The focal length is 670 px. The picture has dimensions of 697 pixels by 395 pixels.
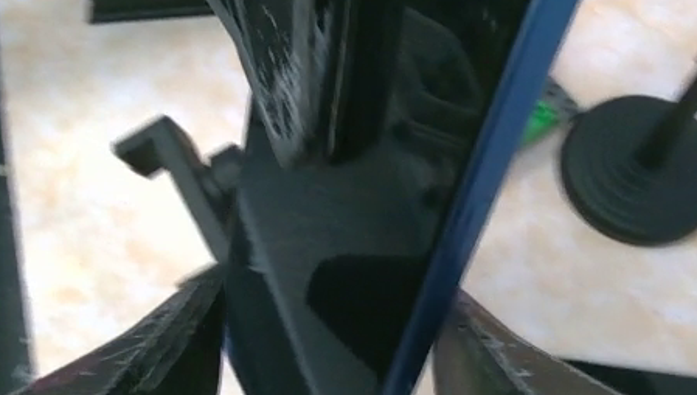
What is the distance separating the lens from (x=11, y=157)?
19.81 inches

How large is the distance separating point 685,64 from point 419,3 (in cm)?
49.0

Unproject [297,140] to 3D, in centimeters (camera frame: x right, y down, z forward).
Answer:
(-0.9, -1.0, 11.5)

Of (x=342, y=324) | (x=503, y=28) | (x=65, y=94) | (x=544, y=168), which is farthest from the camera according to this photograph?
(x=65, y=94)

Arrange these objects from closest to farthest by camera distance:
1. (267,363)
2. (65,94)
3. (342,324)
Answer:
1. (342,324)
2. (267,363)
3. (65,94)

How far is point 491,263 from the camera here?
0.453m

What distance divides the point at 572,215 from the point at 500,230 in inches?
2.01

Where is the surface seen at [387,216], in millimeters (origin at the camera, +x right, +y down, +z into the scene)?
(6, 3, 107)

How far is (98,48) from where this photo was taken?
21.30 inches

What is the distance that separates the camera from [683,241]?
453 millimetres

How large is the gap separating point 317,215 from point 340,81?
27 millimetres

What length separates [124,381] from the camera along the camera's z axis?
0.088m

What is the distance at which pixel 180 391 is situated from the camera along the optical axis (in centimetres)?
10.3

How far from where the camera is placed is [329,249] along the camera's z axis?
12.2 centimetres

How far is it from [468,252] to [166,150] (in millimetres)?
180

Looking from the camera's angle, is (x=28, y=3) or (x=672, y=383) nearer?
(x=672, y=383)

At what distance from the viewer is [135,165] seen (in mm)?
264

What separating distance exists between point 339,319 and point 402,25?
54 millimetres

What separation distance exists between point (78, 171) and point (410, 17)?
0.452 m

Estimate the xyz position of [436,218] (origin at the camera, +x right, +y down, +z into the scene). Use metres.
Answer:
(0.013, 0.003, 0.097)

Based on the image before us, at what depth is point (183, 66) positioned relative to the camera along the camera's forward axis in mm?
530

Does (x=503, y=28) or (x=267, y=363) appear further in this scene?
(x=267, y=363)

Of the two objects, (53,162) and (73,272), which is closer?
(73,272)
